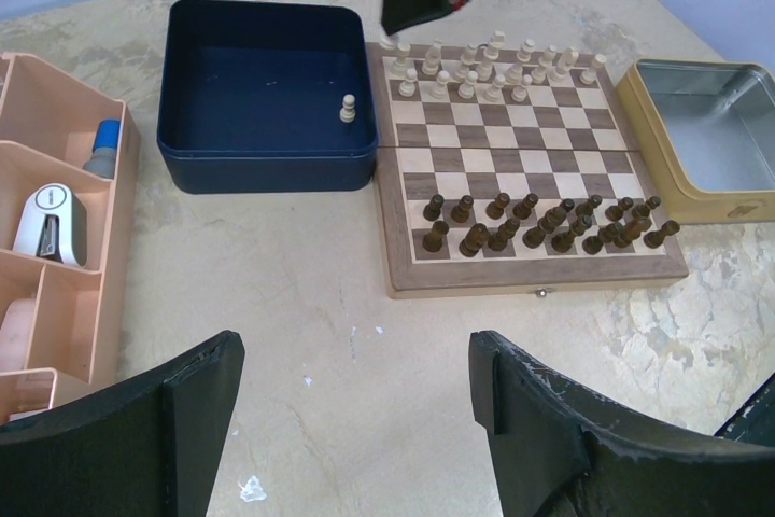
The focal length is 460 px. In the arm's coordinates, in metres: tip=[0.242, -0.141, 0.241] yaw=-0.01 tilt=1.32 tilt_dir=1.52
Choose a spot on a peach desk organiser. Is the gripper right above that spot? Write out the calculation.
Peach desk organiser: at (12, 115)
Spot straight below the gripper: (331, 436)
Offset right in the image ≈ -0.244 m
Offset up in the image ≈ 0.202 m
Image right, in the arm's axes = (cos(yaw), sin(yaw)) = (cos(-0.01), sin(-0.01)) = (1.000, -0.010)
Image up, in the arm's axes = (-sin(yaw), cos(yaw)) = (0.010, 1.000)
Move = offset right × image right + offset up × image up = -0.244 × (1.000, -0.010) + 0.202 × (0.010, 1.000) = (-0.242, 0.204) m
Target = tip + move = (0.242, -0.141) + (-0.242, 0.204) = (0.000, 0.063) m
Length of the move = √((-0.242)² + 0.204²) = 0.317 m
Lined up (within 0.02 m)? 0.317 ≥ 0.02, so no
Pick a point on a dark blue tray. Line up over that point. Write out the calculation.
Dark blue tray: at (266, 59)
Spot straight below the gripper: (331, 436)
Offset right in the image ≈ -0.090 m
Offset up in the image ≈ 0.377 m
Image right, in the arm's axes = (cos(yaw), sin(yaw)) = (cos(-0.01), sin(-0.01)) = (1.000, -0.010)
Image up, in the arm's axes = (-sin(yaw), cos(yaw)) = (0.010, 1.000)
Move = offset right × image right + offset up × image up = -0.090 × (1.000, -0.010) + 0.377 × (0.010, 1.000) = (-0.086, 0.378) m
Target = tip + move = (0.242, -0.141) + (-0.086, 0.378) = (0.156, 0.237) m
Length of the move = √((-0.086)² + 0.378²) = 0.388 m
Already lined up (within 0.02 m)? 0.388 ≥ 0.02, so no
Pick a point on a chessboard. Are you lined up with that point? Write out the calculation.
Chessboard: at (548, 145)
Spot straight below the gripper: (331, 436)
Offset right in the image ≈ 0.206 m
Offset up in the image ≈ 0.279 m
Image right, in the arm's axes = (cos(yaw), sin(yaw)) = (cos(-0.01), sin(-0.01)) = (1.000, -0.010)
Image up, in the arm's axes = (-sin(yaw), cos(yaw)) = (0.010, 1.000)
Move = offset right × image right + offset up × image up = 0.206 × (1.000, -0.010) + 0.279 × (0.010, 1.000) = (0.209, 0.277) m
Target = tip + move = (0.242, -0.141) + (0.209, 0.277) = (0.451, 0.136) m
Length of the move = √(0.209² + 0.277²) = 0.347 m
Lined up (within 0.02 m)? 0.347 ≥ 0.02, so no
